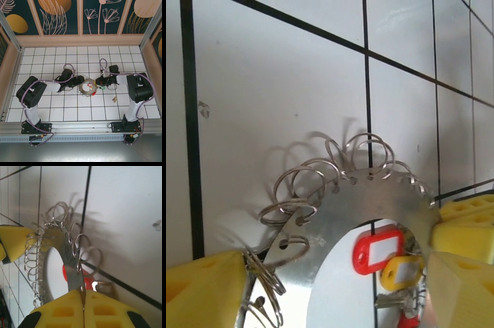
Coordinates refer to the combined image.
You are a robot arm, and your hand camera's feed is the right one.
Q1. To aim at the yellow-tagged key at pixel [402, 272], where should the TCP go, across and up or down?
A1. Right: 44 mm and down: 70 mm.

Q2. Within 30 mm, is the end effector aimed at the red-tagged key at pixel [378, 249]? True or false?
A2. False.

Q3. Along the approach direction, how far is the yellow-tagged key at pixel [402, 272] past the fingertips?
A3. 59 mm.

